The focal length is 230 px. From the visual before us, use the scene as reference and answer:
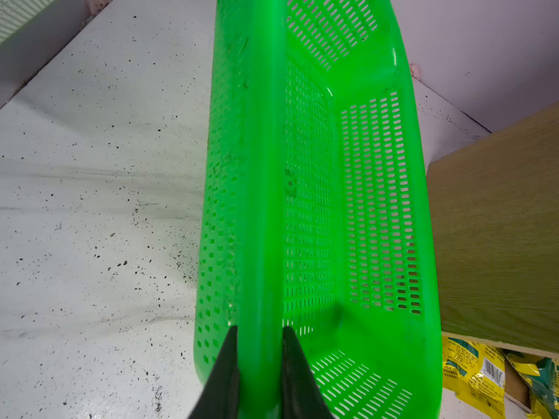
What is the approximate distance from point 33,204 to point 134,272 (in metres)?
0.111

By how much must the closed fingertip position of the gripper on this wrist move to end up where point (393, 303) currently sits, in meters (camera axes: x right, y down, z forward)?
(0.107, 0.030, 0.124)

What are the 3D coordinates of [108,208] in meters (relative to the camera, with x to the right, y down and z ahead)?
(-0.176, -0.001, 0.230)

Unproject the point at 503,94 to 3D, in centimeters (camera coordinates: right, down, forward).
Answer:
(41.0, -19.8, 45.5)

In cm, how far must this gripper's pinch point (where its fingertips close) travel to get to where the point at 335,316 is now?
16.1

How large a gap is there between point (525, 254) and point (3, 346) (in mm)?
459

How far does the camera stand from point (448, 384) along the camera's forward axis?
276 mm

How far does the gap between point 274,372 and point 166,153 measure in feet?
0.855

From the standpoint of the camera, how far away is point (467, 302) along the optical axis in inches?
10.04

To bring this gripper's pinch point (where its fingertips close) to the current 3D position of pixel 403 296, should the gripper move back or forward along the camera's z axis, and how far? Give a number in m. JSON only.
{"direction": "forward", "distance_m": 0.119}

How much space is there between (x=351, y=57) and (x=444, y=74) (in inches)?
12.91

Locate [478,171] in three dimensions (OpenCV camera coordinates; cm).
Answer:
(25.7, -4.6, 32.1)

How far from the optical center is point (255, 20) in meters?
0.086

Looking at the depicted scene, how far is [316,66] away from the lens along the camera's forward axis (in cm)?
25.4

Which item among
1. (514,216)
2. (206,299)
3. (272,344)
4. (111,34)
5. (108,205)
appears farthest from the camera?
(111,34)

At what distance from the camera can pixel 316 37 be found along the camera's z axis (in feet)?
0.761

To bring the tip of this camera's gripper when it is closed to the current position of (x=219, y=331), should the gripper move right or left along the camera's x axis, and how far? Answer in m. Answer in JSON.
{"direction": "left", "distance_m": 0.021}

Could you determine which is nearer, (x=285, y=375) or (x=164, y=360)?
(x=285, y=375)

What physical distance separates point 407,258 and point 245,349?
19.3cm

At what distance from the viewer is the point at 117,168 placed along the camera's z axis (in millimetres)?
244

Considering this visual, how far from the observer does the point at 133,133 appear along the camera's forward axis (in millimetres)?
260

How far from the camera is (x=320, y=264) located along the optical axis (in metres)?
0.230

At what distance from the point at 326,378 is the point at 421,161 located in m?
0.198

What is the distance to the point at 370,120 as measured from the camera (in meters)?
0.256

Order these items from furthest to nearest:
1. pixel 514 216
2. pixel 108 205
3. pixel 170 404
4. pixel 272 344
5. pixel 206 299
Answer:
1. pixel 514 216
2. pixel 108 205
3. pixel 170 404
4. pixel 206 299
5. pixel 272 344

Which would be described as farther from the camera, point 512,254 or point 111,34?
point 111,34
